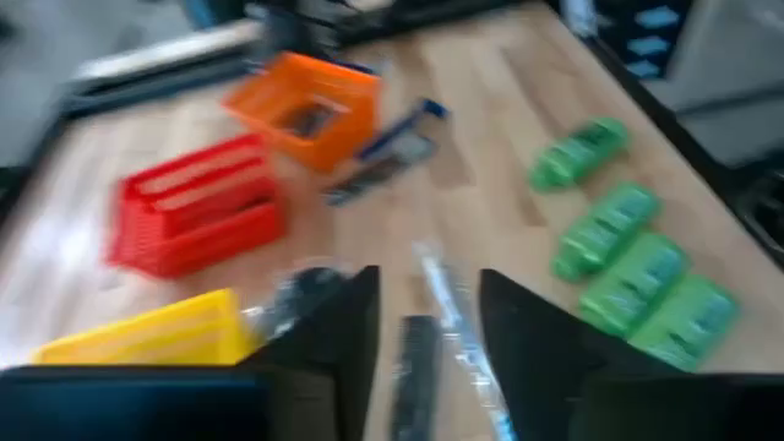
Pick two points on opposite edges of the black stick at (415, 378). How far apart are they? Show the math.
Real size: about 3.0 cm
Edges: (397, 376), (436, 381)
Apparent size = sqrt((436 - 397)^2 + (381 - 376)^2) = 39 px
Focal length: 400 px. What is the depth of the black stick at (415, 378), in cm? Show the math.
Depth = focal length * real size / apparent size = 400 * 3.0 / 39 = 30.8 cm
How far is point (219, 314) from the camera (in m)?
0.310
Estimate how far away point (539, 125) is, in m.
0.446
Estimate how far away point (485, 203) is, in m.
0.390
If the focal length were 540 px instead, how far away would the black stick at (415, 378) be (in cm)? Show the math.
Depth = focal length * real size / apparent size = 540 * 3.0 / 39 = 41.5 cm
